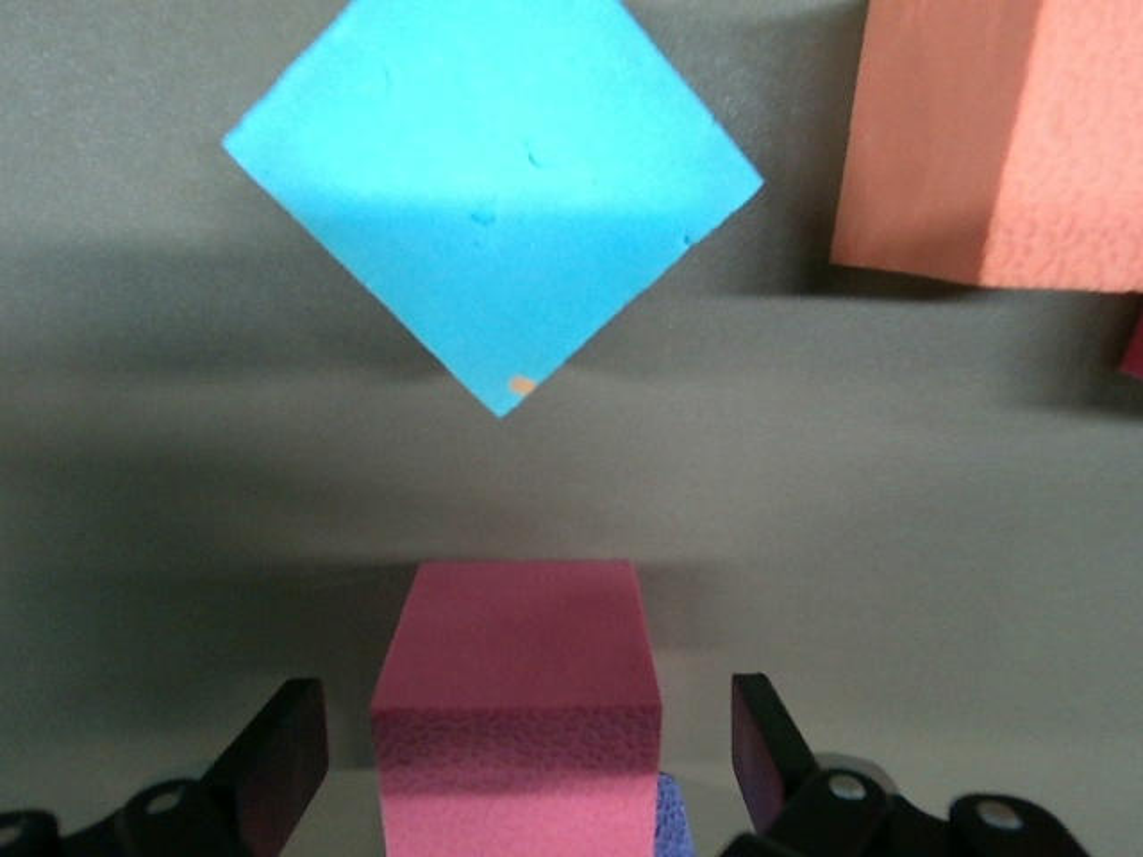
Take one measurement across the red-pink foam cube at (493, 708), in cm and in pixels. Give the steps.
True span ≈ 5.7 cm
Edges: (372, 708), (659, 708)
Span in pixels = 659 - 372 = 287 px
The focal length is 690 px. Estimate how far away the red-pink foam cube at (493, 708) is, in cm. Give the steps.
Depth = focal length * true span / span in pixels = 690 * 5.7 / 287 = 13.7 cm
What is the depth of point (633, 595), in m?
0.176
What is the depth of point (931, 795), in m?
0.226
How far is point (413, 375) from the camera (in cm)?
17.5
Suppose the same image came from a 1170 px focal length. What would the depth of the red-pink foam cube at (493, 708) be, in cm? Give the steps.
Depth = focal length * true span / span in pixels = 1170 * 5.7 / 287 = 23.2 cm
